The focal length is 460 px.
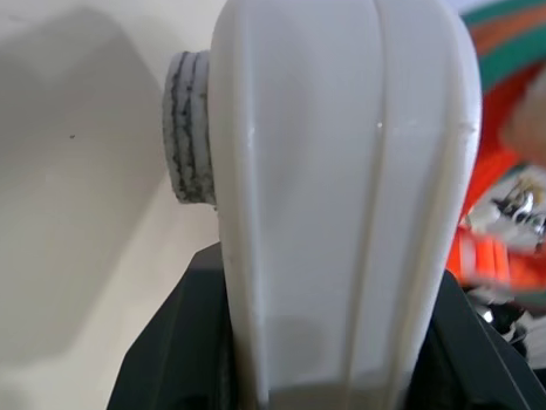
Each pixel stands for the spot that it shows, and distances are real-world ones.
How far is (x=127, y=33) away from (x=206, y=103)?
194 millimetres

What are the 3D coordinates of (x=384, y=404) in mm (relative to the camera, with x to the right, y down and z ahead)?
(16, 28, 64)

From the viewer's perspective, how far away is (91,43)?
0.21 meters

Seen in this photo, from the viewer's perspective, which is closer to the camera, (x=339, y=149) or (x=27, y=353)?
(x=339, y=149)

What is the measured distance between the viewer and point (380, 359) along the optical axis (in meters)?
0.06

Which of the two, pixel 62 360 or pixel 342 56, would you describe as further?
pixel 62 360

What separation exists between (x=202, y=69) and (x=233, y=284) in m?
0.03

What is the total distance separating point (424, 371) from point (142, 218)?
0.15 meters

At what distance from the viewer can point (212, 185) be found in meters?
0.06

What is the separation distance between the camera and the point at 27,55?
177mm

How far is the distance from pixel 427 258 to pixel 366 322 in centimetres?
1.1

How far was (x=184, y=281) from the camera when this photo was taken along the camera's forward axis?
72 mm

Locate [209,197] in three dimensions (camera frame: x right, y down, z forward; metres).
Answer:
(-0.009, -0.001, 0.065)

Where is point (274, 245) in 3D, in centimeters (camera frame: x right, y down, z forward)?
(0.0, 0.5, 5.8)

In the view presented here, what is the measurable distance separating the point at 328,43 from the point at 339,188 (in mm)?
18

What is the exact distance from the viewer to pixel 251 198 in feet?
0.19

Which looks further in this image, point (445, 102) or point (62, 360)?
point (62, 360)

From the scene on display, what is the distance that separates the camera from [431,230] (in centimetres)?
5.8

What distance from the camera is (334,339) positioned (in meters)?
0.06

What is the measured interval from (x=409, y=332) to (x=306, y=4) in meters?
0.04

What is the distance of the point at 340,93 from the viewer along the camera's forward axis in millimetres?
57
